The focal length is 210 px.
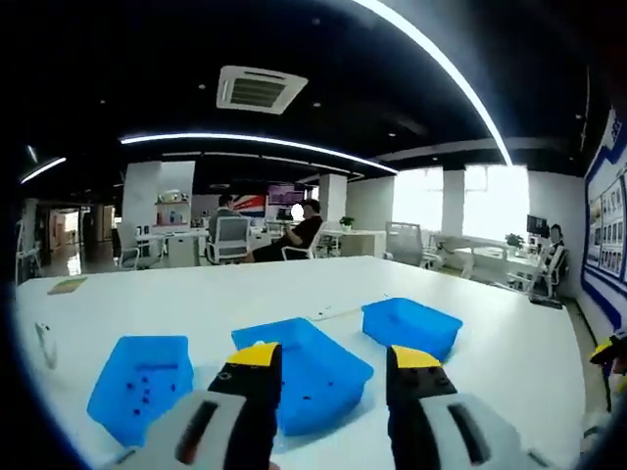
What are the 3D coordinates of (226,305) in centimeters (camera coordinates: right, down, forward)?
(-24.6, 12.5, 45.0)

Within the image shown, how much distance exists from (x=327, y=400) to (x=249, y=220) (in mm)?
2525

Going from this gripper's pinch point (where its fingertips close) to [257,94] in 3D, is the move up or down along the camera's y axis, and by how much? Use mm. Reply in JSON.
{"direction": "up", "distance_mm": 1800}

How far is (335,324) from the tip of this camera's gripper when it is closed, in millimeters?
298

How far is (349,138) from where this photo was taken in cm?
342.4

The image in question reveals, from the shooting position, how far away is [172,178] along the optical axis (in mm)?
2717

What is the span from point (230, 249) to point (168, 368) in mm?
2364

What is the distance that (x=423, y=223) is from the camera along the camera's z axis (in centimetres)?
439.7

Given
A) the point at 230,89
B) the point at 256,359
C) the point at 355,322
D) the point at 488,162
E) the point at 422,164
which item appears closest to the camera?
the point at 256,359

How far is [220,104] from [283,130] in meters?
1.437

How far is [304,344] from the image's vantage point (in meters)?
0.302

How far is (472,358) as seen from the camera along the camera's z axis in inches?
10.17

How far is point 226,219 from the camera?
223.2 cm

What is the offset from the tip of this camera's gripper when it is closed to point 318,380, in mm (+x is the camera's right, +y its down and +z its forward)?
(-9, 116, 111)

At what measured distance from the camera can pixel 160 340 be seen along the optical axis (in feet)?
0.643

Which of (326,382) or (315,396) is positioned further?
(326,382)

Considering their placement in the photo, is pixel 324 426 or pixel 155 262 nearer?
pixel 324 426

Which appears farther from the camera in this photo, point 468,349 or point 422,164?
point 422,164

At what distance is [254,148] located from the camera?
144.17 inches

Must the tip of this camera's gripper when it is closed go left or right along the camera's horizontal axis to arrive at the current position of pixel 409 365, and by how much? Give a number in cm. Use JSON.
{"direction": "right", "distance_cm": 4.1}

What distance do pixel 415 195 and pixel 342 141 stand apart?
2.165m

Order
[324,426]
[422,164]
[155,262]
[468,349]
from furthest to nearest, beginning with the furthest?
[422,164], [155,262], [468,349], [324,426]

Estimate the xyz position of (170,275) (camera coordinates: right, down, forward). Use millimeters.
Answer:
(-592, 83, 613)

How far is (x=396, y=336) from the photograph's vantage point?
30.1 centimetres

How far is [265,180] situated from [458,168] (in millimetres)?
4523

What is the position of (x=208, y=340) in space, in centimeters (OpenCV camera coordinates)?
(-21.3, 15.4, 30.0)

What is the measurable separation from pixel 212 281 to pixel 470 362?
725 mm
